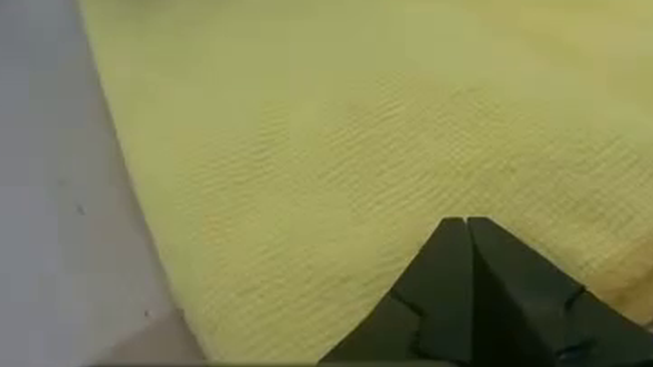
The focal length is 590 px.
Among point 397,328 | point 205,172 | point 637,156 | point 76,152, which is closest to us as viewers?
point 397,328

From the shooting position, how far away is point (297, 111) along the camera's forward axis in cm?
15.1

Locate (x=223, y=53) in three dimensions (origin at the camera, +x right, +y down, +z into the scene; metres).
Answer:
(-0.029, -0.037, 0.171)

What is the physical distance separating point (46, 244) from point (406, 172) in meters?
0.09

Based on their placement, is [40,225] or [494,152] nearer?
[494,152]

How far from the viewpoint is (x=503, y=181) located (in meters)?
0.12

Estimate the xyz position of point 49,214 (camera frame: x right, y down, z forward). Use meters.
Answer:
(-0.067, 0.007, 0.155)

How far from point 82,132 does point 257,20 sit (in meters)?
0.06

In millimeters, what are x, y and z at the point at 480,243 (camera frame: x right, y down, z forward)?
(24, 9, 90)

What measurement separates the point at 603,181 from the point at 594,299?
5.5cm

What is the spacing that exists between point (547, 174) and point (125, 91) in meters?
0.12

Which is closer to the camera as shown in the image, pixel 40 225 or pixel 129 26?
pixel 40 225

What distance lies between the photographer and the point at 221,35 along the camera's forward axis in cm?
17.6

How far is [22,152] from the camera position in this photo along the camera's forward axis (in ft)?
0.56

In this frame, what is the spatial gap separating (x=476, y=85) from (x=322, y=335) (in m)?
0.07

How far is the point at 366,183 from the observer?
13.3 cm

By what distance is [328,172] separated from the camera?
0.451 feet

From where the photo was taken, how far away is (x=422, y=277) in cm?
7.9

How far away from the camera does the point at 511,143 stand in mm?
129

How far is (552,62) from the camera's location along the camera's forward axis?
0.468ft

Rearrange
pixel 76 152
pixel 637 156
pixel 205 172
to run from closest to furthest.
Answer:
pixel 637 156
pixel 205 172
pixel 76 152

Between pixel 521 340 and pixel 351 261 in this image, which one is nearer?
pixel 521 340
